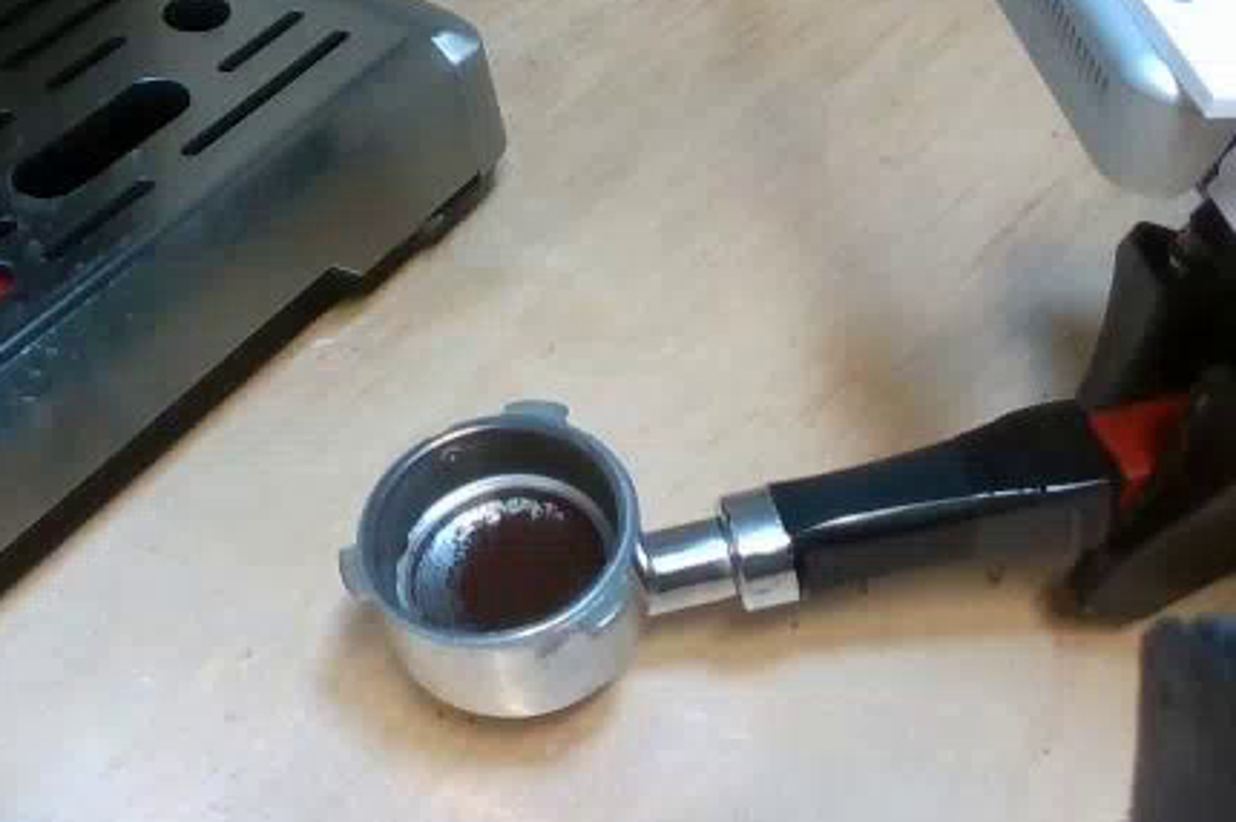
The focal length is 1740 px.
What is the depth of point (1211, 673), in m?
0.110
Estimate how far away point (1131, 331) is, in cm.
38.1
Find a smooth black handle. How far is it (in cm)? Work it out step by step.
Position in the image: (1021, 481)
Endpoints: (796, 558), (1110, 464)
Span in the image = √((1110 - 796)² + (558 - 464)²) = 328 px
True span ≈ 6.9 cm
Depth = focal length · true span / span in the image = 1740 · 6.9 / 328 = 36.6 cm
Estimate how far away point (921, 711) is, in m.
0.391
